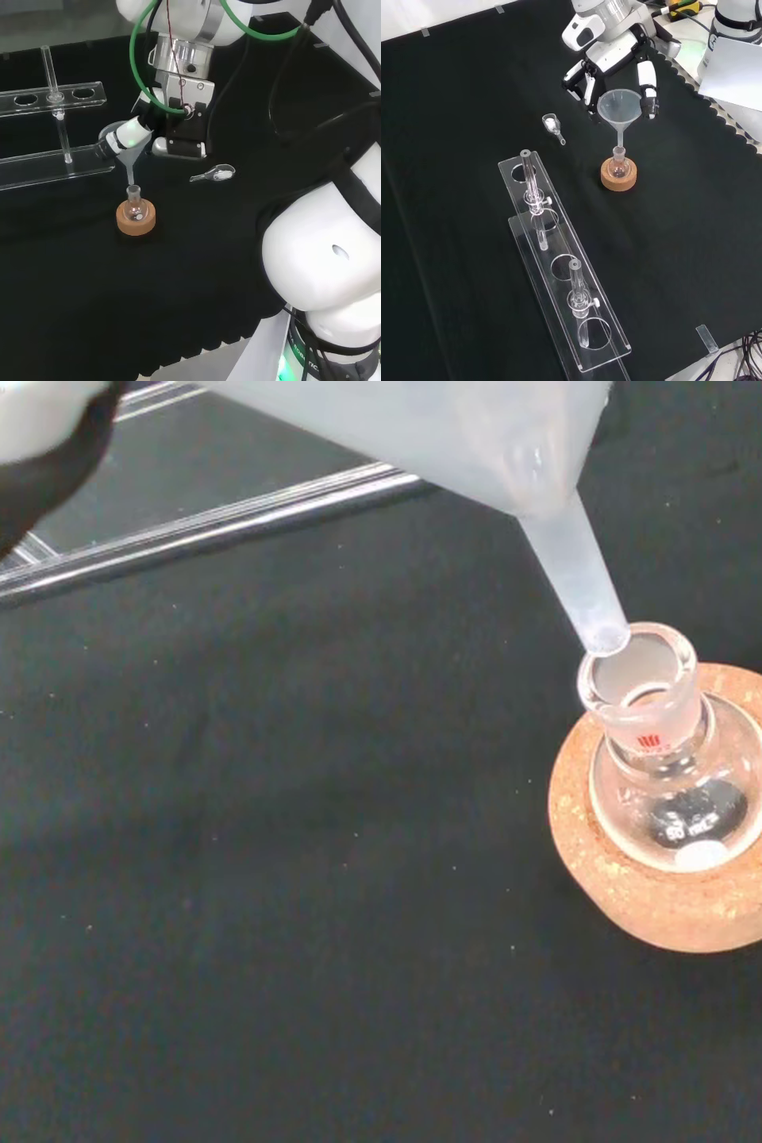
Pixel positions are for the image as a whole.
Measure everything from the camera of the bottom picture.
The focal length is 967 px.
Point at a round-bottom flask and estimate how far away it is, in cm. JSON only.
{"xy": [673, 778], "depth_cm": 24.0}
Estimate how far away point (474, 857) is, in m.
0.309
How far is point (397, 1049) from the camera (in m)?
0.291
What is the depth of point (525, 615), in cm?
34.3
